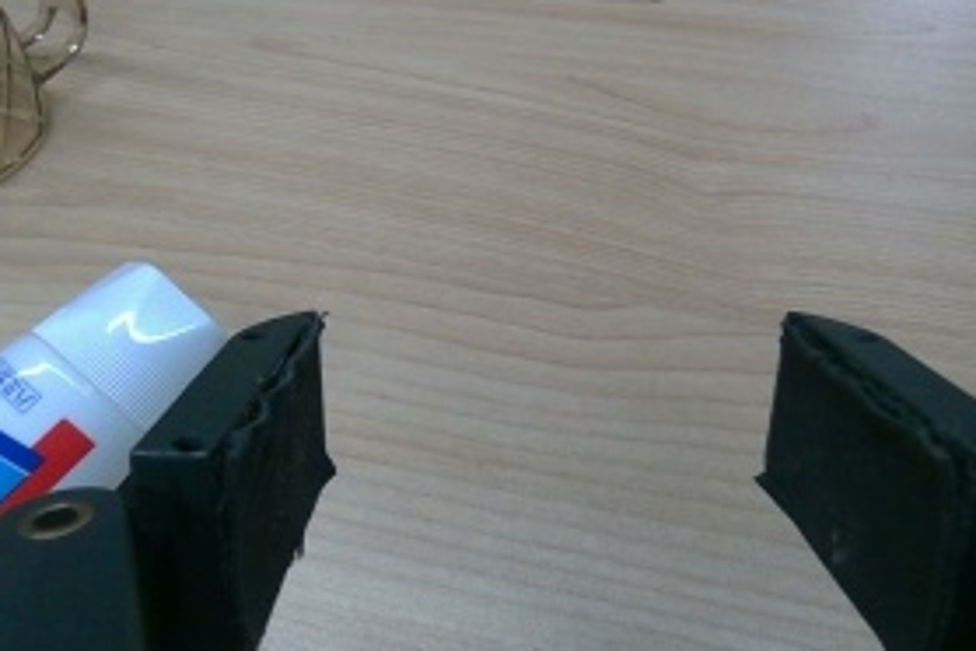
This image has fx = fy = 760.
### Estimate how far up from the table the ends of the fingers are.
Approximately 2.4 inches.

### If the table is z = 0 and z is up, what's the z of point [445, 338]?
Approximately 0.0 inches.

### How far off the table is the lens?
Approximately 6.0 inches.

